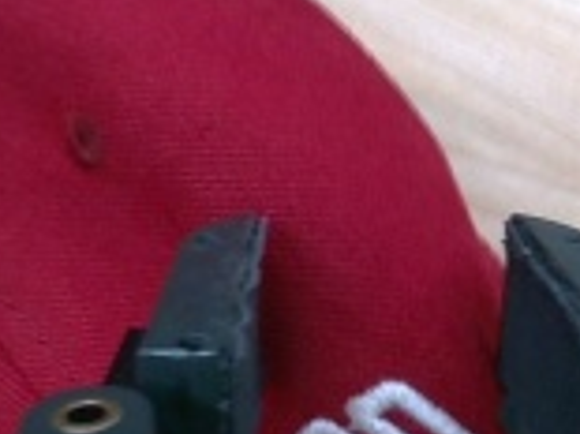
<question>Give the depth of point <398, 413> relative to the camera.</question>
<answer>Approximately 10.5 centimeters.</answer>
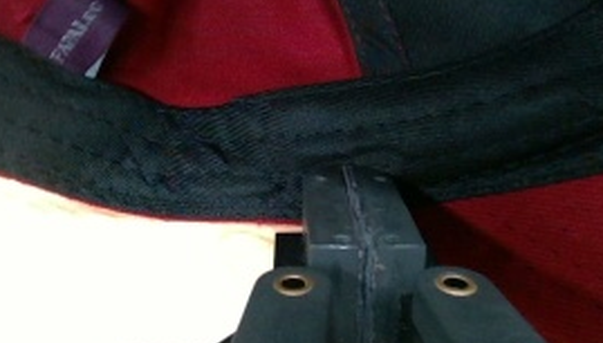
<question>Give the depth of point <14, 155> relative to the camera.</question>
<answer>Approximately 11.2 centimeters.</answer>
